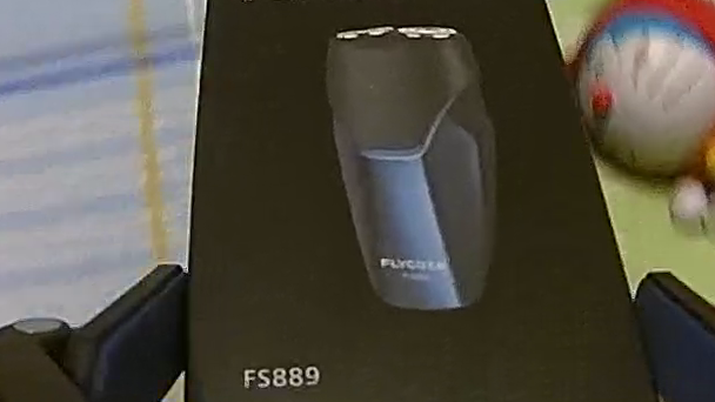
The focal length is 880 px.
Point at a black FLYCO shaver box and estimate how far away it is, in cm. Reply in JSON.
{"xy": [411, 294], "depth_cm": 13.4}
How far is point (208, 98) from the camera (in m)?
0.16
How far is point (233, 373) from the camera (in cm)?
12.6
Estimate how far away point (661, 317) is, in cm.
12.8
